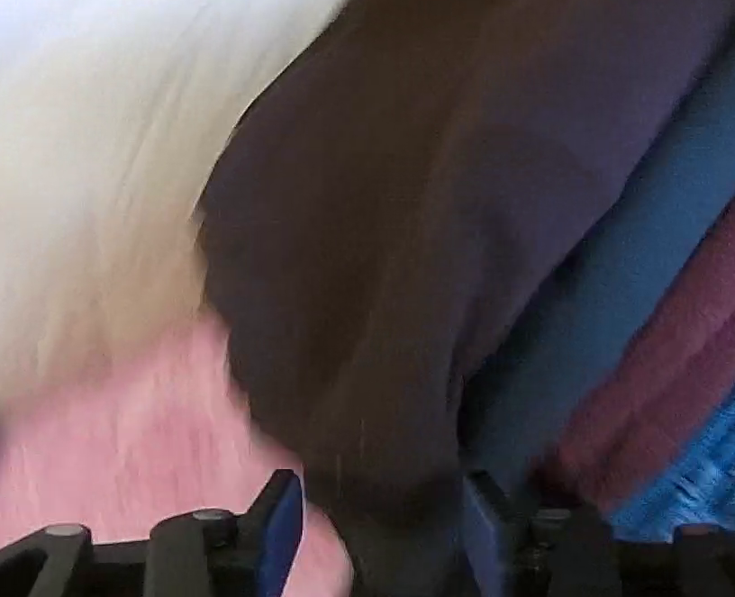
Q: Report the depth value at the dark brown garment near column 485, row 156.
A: Roughly 15.9 cm.
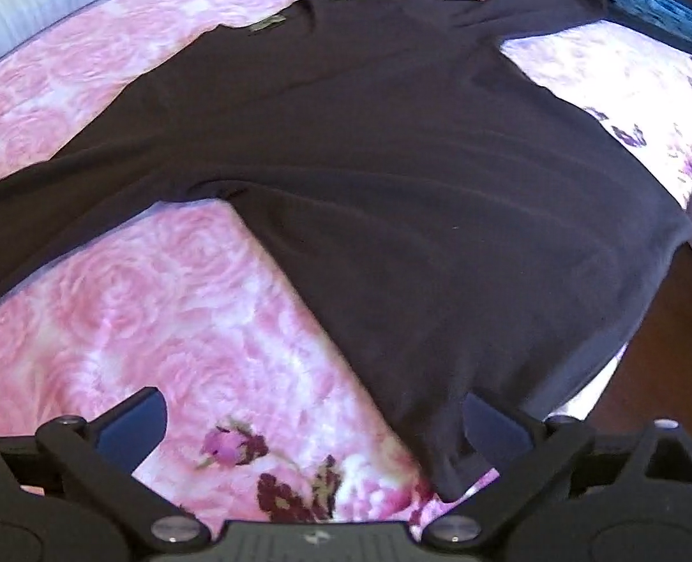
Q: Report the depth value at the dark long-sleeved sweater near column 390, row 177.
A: Roughly 45.7 cm.
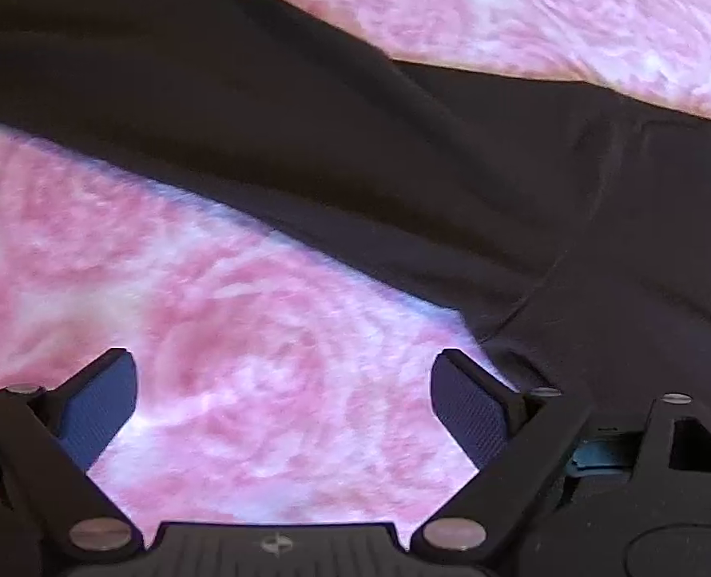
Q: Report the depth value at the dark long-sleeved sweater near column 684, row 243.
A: Roughly 34.5 cm.
